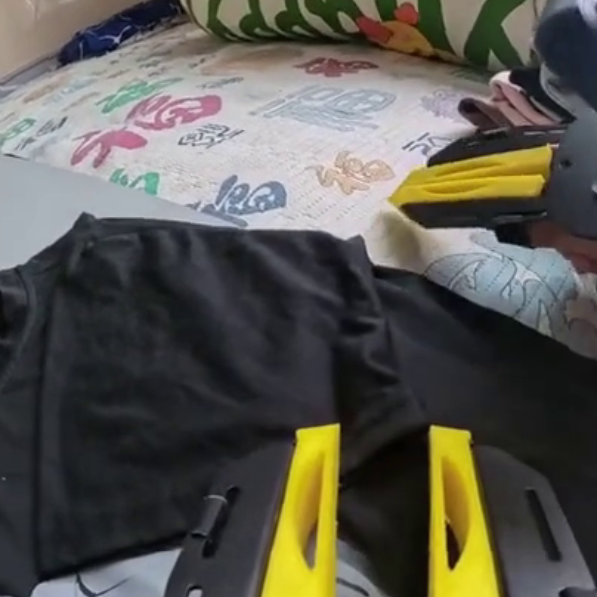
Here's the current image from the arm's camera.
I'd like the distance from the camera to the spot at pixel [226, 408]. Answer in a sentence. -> The spot at pixel [226, 408] appears at a camera distance of 25.7 centimetres.
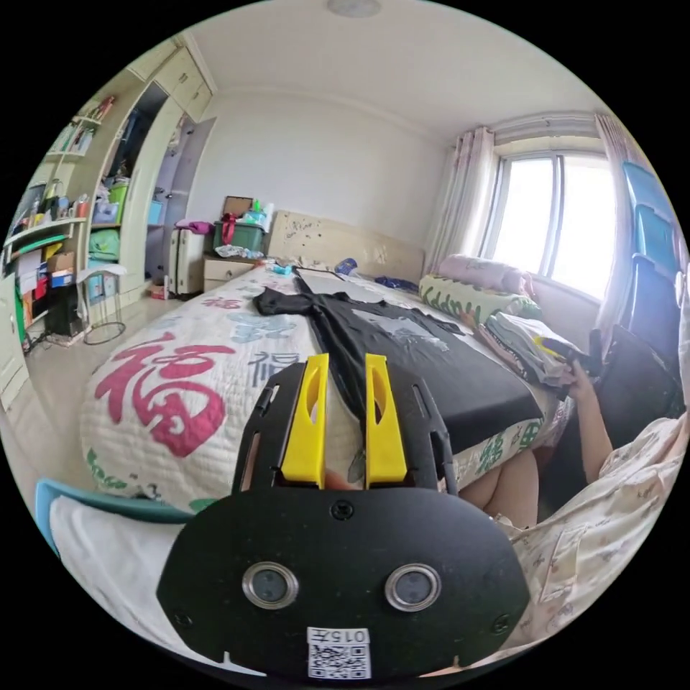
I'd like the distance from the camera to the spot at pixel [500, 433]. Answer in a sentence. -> The spot at pixel [500, 433] appears at a camera distance of 45.0 centimetres.
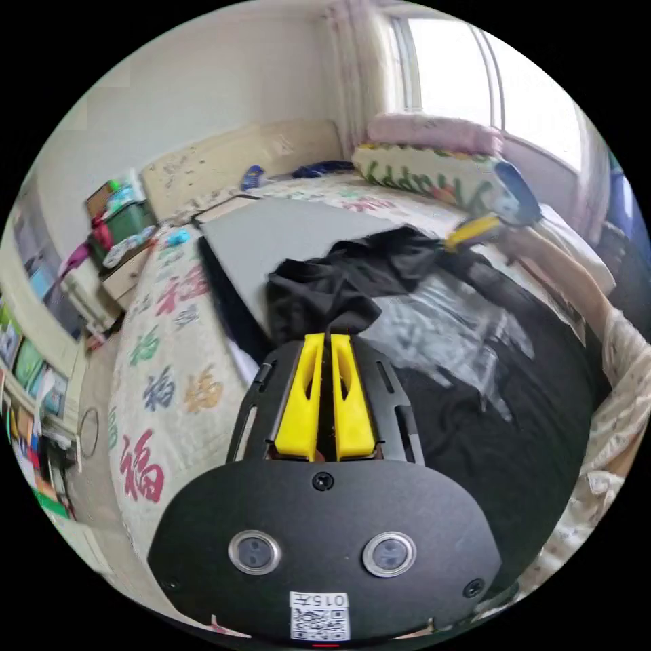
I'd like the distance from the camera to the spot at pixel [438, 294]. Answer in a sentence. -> The spot at pixel [438, 294] appears at a camera distance of 36.9 centimetres.
